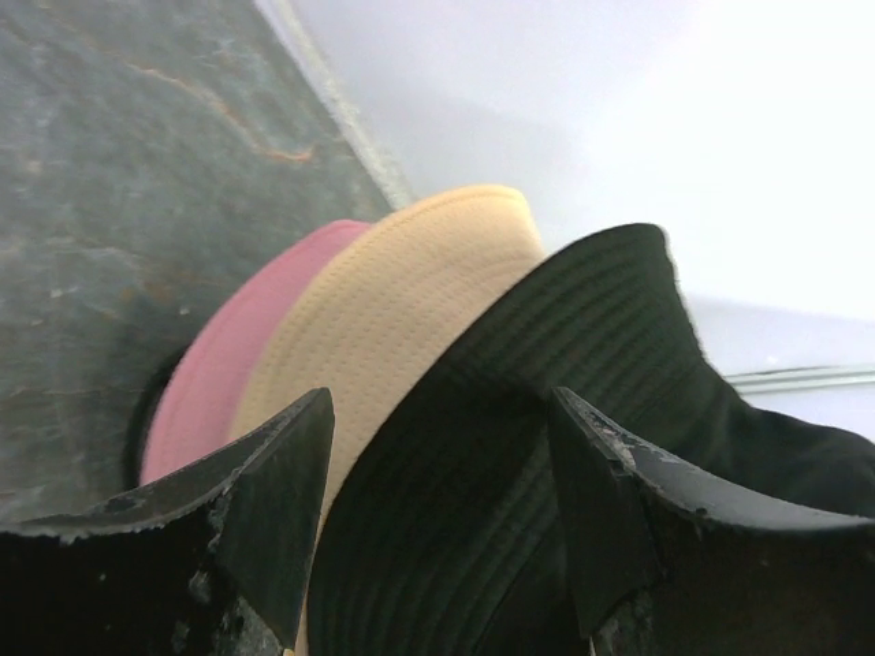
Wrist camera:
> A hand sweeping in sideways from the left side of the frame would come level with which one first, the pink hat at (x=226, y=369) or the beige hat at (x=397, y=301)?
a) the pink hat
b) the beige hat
a)
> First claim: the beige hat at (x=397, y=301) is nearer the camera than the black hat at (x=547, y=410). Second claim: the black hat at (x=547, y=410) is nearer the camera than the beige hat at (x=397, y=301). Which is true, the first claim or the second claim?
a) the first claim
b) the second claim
b)
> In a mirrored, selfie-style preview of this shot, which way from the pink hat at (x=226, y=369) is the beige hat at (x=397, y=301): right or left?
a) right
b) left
b)
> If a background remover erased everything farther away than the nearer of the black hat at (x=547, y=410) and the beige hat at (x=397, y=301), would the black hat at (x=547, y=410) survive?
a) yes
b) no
a)
